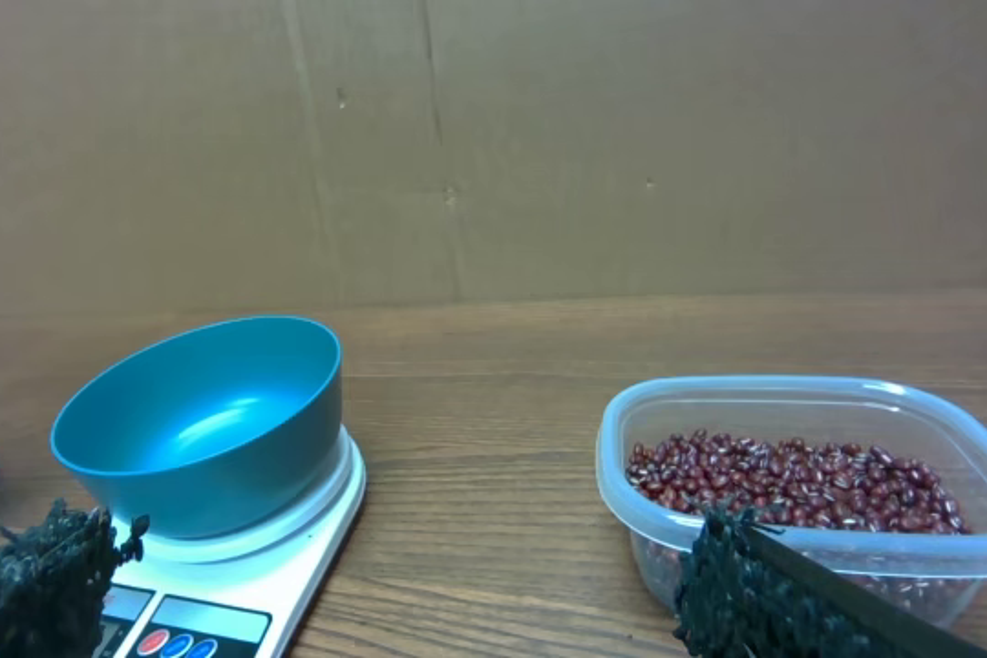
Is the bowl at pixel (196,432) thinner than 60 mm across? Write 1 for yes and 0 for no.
0
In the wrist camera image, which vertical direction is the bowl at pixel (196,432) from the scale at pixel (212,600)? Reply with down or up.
up
